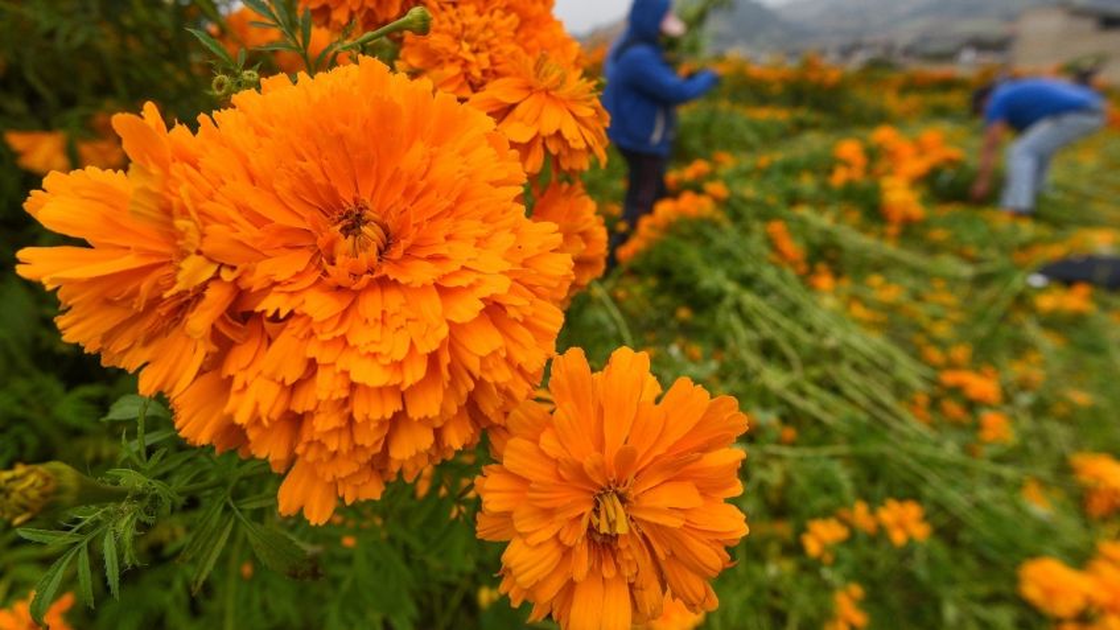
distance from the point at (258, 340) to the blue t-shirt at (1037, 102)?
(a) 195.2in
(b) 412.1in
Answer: a
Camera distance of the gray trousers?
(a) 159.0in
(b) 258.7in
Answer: a
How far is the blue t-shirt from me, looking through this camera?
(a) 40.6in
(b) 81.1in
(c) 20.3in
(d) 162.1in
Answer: d
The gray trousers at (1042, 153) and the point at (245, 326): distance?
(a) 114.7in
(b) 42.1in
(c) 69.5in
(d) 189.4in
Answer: d
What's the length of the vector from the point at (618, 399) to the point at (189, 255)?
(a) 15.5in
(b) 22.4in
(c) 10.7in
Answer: b
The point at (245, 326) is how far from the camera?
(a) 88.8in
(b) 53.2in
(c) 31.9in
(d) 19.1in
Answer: c
